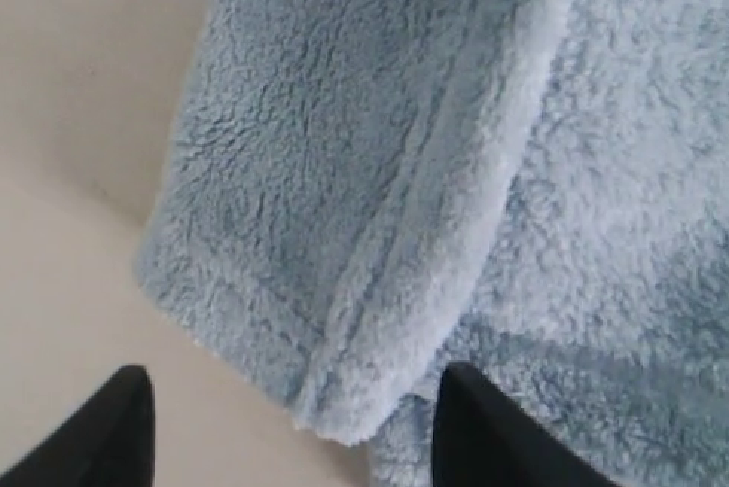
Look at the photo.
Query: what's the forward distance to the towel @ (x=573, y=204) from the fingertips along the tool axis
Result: 3.4 cm
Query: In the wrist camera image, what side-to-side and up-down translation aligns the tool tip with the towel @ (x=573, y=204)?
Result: 5.5 cm right, then 2.4 cm up
